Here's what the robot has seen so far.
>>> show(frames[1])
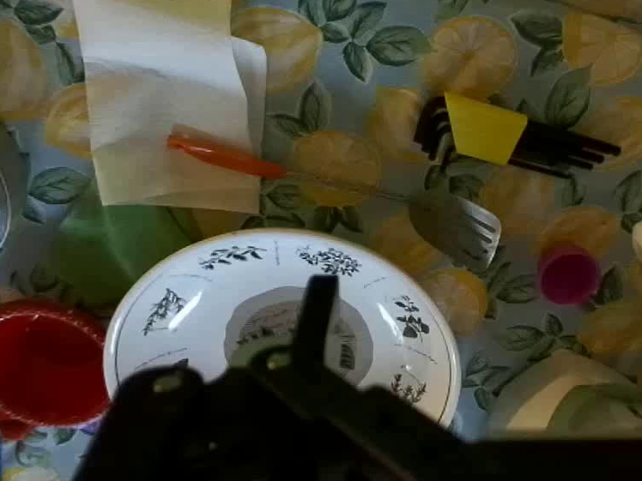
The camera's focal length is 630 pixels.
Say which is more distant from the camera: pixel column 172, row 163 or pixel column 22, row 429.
pixel column 22, row 429
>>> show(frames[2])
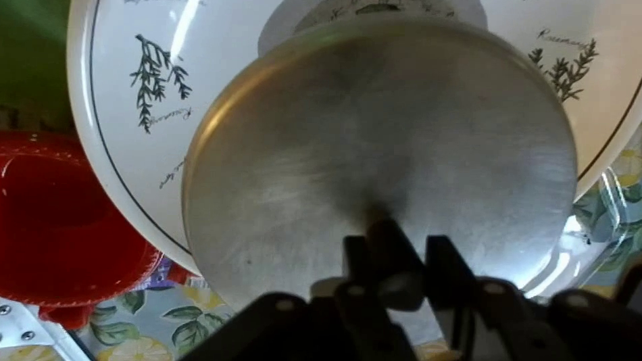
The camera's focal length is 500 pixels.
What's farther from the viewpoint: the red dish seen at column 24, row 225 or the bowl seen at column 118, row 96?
the red dish
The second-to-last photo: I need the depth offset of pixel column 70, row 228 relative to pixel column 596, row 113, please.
approx. 8.5 cm
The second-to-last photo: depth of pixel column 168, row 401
approx. 10.6 cm
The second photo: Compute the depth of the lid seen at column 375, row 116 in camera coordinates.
approx. 15.4 cm
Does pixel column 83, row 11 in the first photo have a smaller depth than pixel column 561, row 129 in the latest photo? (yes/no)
no
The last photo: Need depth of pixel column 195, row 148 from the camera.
approx. 15.4 cm
